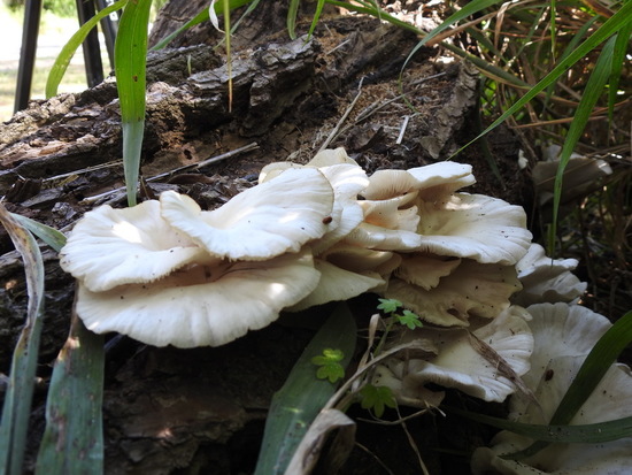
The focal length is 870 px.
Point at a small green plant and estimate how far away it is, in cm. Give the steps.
Location: (398, 316)
Endpoints: (379, 300), (422, 326)
Apparent size = √((422 - 379)² + (326 - 300)²) = 50 px
Real size ≈ 2.1 cm
Distance from the camera = focal length × real size / apparent size = 870 × 2.1 / 50 = 36.5 cm
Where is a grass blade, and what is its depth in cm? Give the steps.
Location: (580, 125)
Endpoints: (550, 254), (610, 38)
Apparent size = √((610 - 550)² + (254 - 38)²) = 224 px
Real size ≈ 10.5 cm
Distance from the camera = focal length × real size / apparent size = 870 × 10.5 / 224 = 40.8 cm
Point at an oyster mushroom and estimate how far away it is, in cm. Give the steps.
Location: (201, 301)
Endpoints: (84, 322), (318, 278)
Apparent size = √((318 - 84)² + (322 - 278)²) = 238 px
Real size ≈ 9.3 cm
Distance from the camera = focal length × real size / apparent size = 870 × 9.3 / 238 = 34.0 cm
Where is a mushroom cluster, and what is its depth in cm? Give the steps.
Location: (295, 252)
Endpoints: (64, 269), (526, 231)
Apparent size = √((526 - 64)² + (269 - 231)²) = 464 px
Real size ≈ 19.7 cm
Distance from the camera = focal length × real size / apparent size = 870 × 19.7 / 464 = 36.9 cm
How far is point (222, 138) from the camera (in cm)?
54.3
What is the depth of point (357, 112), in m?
0.569
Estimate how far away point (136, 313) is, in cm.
33.2
